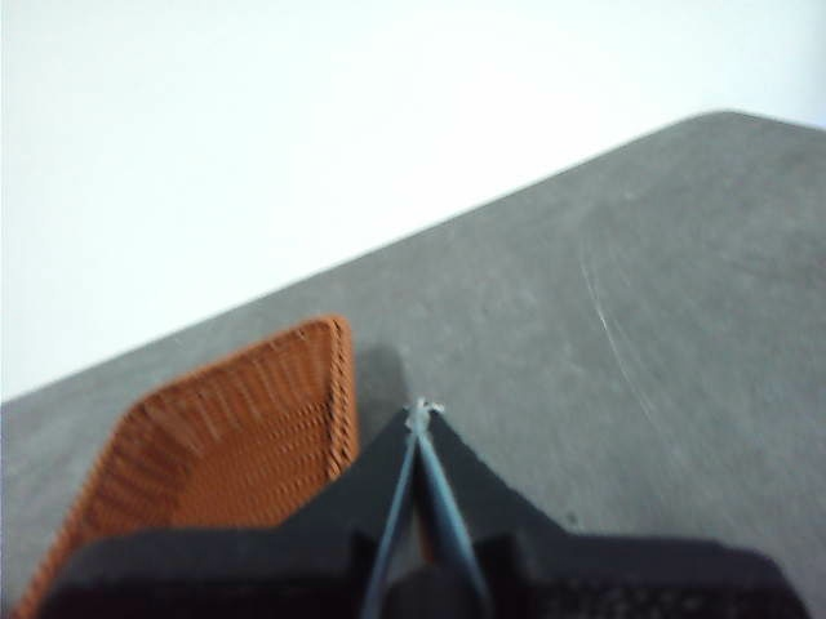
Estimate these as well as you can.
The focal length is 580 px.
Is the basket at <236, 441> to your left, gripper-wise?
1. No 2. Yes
2.
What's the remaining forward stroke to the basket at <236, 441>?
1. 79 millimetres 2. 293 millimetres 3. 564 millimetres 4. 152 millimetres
2.
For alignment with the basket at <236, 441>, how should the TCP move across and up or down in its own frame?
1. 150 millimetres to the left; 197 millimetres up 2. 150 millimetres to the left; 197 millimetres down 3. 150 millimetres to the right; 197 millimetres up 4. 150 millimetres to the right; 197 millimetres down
2.
